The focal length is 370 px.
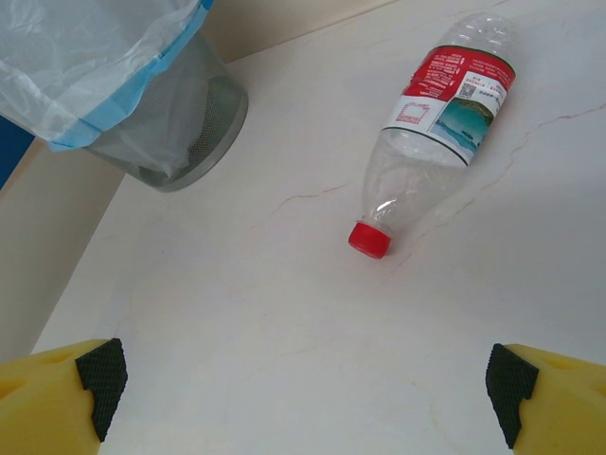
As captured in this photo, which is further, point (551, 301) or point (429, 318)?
point (429, 318)

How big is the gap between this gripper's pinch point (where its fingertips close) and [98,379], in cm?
4.9

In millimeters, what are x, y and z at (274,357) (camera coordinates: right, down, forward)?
(-24, 113, 324)

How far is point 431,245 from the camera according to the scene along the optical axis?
29.5cm

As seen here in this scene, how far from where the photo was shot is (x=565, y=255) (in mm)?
241

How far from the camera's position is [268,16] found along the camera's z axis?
23.00 inches

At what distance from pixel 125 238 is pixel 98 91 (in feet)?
0.824

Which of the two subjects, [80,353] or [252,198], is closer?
[80,353]

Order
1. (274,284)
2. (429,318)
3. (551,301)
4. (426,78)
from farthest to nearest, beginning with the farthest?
1. (274,284)
2. (426,78)
3. (429,318)
4. (551,301)

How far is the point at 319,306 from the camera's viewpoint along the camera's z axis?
1.062ft

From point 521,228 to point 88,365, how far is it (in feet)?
0.905

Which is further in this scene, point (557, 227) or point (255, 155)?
point (255, 155)

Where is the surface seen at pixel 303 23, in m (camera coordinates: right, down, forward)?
(0.004, -0.319, 0.577)

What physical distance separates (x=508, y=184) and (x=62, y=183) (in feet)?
2.302

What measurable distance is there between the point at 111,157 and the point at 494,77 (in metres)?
0.464

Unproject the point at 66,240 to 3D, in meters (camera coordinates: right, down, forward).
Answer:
(-0.424, 0.023, 0.667)

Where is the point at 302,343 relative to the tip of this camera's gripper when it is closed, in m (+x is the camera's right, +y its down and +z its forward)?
(0.000, 0.065, 0.221)

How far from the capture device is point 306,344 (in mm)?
313

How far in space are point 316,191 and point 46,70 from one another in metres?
0.288

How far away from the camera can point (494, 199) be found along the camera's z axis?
285 millimetres

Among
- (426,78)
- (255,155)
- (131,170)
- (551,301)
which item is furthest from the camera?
(131,170)

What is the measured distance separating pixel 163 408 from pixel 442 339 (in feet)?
0.907

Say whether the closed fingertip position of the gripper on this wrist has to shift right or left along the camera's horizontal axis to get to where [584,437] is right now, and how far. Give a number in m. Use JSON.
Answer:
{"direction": "right", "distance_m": 0.048}

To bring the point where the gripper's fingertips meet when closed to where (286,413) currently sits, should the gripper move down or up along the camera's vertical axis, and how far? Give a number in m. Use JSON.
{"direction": "down", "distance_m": 0.114}

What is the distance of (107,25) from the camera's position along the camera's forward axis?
0.354 m

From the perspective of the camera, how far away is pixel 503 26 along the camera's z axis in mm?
310

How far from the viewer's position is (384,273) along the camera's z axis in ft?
1.000
